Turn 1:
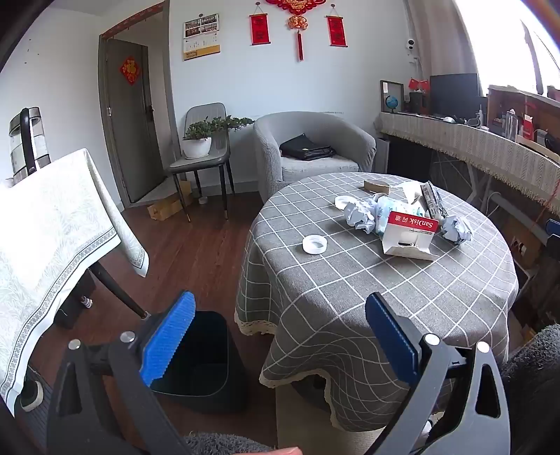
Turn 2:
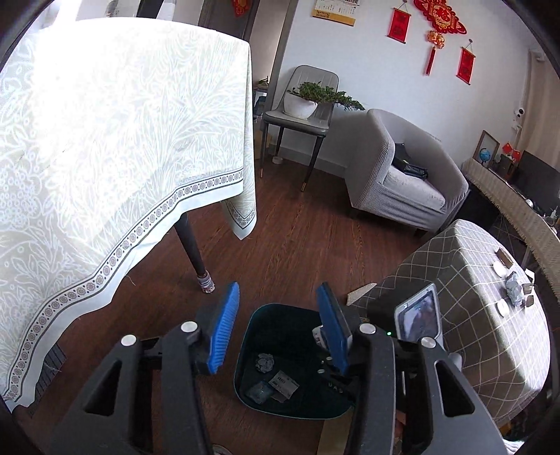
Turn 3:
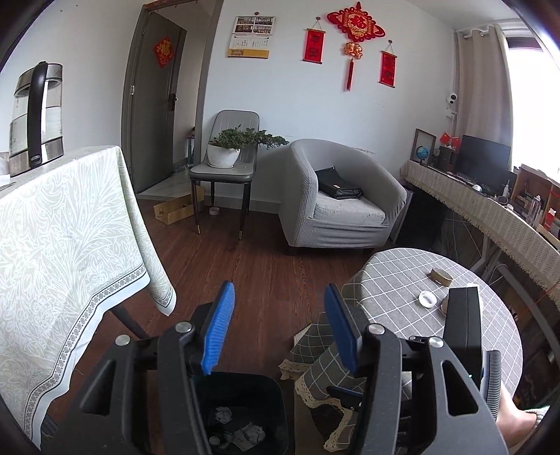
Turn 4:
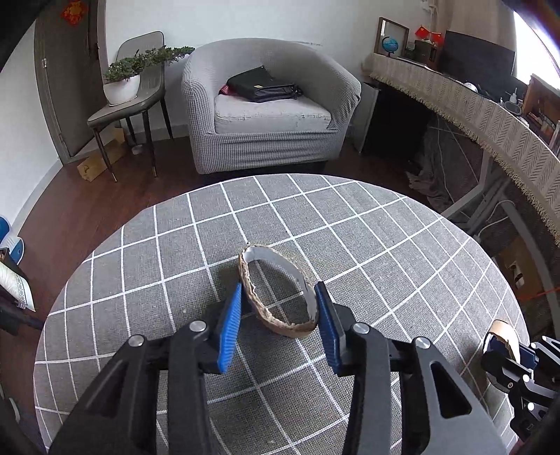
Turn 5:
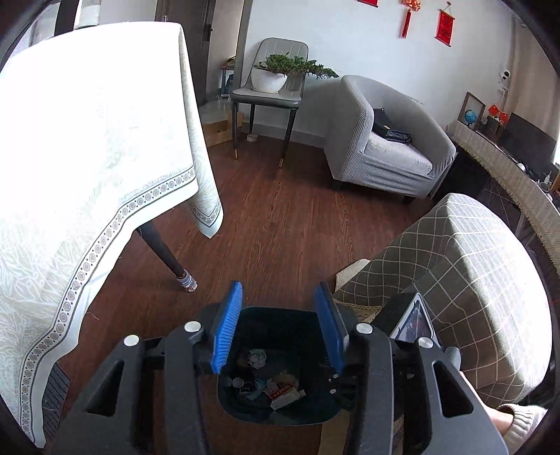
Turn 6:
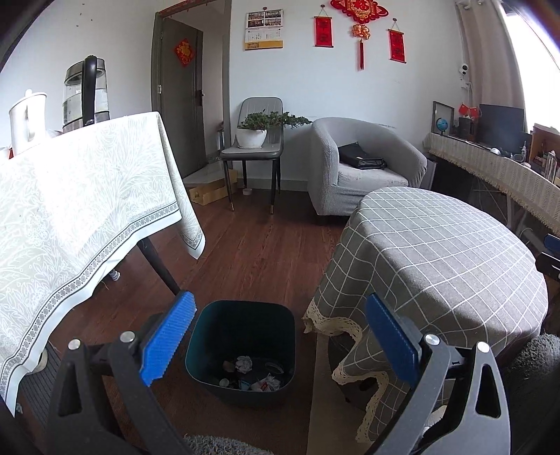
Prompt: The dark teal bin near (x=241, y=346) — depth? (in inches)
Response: about 23.1 inches

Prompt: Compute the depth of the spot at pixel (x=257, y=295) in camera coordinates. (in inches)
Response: about 34.3 inches

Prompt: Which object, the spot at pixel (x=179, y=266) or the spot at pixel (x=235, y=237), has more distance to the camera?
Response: the spot at pixel (x=235, y=237)

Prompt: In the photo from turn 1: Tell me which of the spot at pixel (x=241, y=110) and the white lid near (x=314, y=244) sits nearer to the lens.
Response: the white lid near (x=314, y=244)

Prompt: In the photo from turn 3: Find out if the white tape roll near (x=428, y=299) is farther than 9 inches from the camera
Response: yep

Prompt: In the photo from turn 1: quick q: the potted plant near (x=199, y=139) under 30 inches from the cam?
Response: nope

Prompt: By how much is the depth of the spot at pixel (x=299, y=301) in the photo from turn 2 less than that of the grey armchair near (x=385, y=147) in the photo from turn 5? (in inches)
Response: 7.0 inches

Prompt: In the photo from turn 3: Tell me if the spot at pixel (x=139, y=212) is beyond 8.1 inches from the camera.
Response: yep

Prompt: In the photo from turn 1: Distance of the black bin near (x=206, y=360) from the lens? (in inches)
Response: about 23.1 inches

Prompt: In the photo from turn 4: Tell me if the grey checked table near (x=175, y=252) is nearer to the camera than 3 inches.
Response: nope

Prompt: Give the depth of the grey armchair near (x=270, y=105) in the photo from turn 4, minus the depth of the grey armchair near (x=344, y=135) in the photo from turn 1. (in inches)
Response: -19.8 inches

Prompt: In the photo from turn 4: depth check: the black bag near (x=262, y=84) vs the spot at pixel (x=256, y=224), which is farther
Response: the black bag near (x=262, y=84)

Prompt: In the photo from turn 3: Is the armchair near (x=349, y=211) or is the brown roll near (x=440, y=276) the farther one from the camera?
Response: the armchair

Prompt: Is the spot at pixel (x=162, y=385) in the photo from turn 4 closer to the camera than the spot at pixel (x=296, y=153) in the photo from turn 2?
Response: yep

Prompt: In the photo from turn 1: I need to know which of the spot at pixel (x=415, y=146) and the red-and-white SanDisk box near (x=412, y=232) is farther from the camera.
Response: the spot at pixel (x=415, y=146)

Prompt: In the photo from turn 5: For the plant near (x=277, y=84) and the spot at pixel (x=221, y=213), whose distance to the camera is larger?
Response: the plant near (x=277, y=84)

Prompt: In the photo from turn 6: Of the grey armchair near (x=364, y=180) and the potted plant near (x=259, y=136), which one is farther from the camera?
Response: the potted plant

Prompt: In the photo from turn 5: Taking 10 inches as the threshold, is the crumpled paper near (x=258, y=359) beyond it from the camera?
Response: yep

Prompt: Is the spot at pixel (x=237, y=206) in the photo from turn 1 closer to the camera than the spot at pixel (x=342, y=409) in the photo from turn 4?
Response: nope

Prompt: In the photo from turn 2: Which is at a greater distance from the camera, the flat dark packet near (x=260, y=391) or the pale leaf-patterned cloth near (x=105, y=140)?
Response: the flat dark packet

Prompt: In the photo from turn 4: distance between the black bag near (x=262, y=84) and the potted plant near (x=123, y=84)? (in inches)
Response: about 28.7 inches

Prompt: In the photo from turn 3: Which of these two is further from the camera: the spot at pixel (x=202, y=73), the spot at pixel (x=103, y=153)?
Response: the spot at pixel (x=202, y=73)

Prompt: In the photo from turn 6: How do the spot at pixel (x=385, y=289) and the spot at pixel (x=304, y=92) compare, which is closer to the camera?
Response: the spot at pixel (x=385, y=289)

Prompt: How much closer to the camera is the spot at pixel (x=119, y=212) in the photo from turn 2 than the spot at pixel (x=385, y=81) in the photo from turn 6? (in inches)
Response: 42.5 inches

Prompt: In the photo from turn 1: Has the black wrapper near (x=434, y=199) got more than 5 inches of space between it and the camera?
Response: yep

